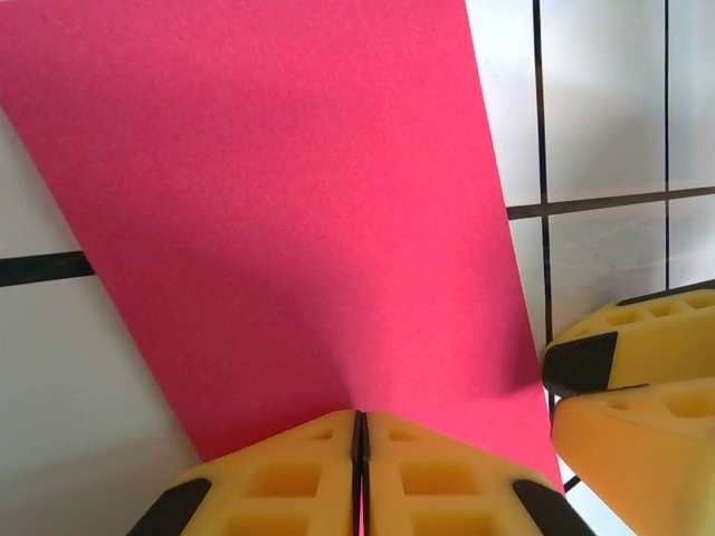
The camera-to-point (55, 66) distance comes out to 6.4 cm.
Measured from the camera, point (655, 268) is 19.5 cm away.
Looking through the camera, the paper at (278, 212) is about 8.7 cm away.
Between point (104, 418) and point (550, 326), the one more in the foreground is point (104, 418).
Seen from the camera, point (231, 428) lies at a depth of 8.4 cm.
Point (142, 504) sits 7.5 cm from the camera.
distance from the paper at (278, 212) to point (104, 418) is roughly 4.6 cm
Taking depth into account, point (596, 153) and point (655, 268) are 7.1 cm apart.
